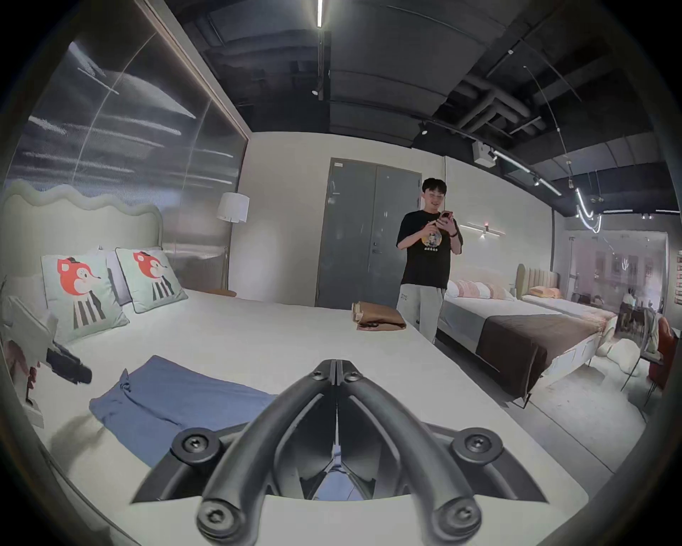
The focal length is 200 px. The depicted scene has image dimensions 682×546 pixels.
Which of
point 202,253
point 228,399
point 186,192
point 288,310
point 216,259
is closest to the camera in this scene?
point 228,399

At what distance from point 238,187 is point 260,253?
3.667ft

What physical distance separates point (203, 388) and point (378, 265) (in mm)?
2752

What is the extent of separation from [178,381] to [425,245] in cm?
157.3

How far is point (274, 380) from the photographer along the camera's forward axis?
0.503 metres

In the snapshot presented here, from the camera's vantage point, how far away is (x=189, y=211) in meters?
1.669

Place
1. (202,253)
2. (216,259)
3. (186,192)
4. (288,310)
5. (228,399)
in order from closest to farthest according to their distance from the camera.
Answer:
(228,399) → (288,310) → (186,192) → (202,253) → (216,259)

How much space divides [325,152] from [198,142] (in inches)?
71.80

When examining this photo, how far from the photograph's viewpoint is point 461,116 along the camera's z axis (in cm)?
231.7

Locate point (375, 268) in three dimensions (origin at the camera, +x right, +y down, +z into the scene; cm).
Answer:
(50.6, -8.7, 295.3)

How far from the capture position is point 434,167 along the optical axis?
9.279 ft

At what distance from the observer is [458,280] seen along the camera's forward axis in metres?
2.705

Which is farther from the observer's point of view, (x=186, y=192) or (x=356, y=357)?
(x=186, y=192)

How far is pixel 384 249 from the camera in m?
2.929

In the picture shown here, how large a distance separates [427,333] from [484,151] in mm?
3565

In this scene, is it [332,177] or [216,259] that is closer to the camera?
[216,259]

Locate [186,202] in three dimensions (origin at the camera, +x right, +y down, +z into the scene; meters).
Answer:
(-1.582, -0.730, 1.593)

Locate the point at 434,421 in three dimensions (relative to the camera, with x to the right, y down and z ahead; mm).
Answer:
(230, 362, 375)

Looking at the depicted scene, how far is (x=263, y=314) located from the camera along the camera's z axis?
1.050 meters

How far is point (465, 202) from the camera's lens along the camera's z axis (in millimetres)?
2903

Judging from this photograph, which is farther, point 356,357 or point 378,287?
point 378,287

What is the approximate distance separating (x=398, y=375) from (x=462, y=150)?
399.5 centimetres

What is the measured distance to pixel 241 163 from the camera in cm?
261.6
